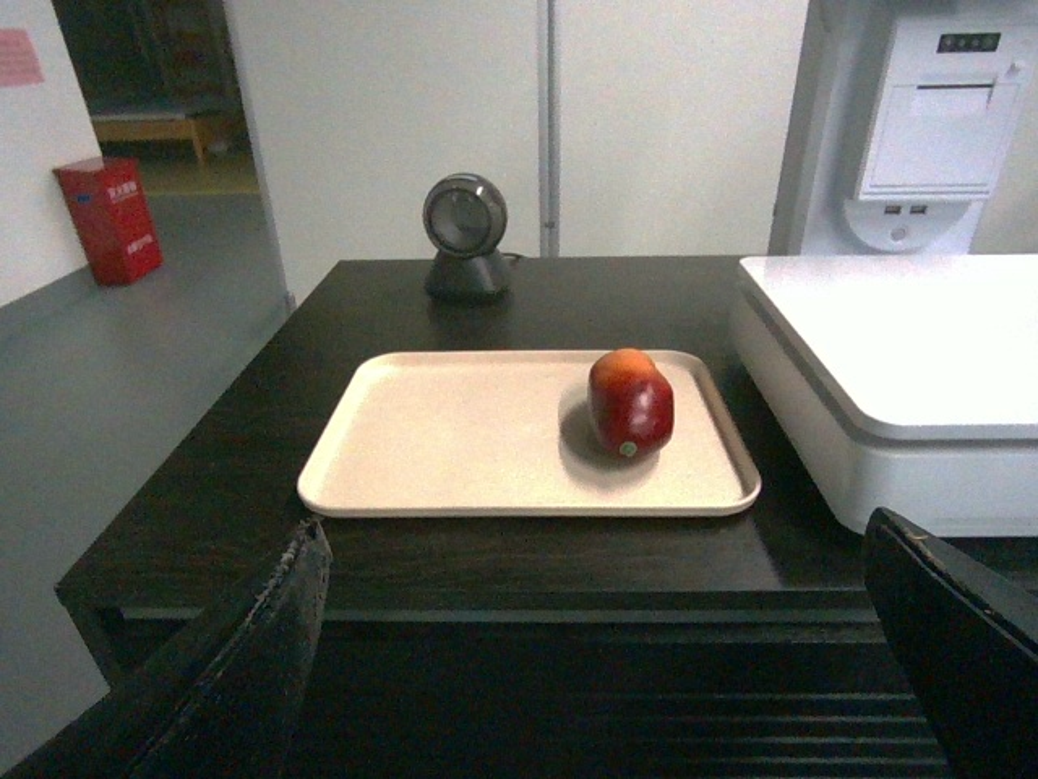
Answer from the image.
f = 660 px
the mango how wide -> 2.2 in.
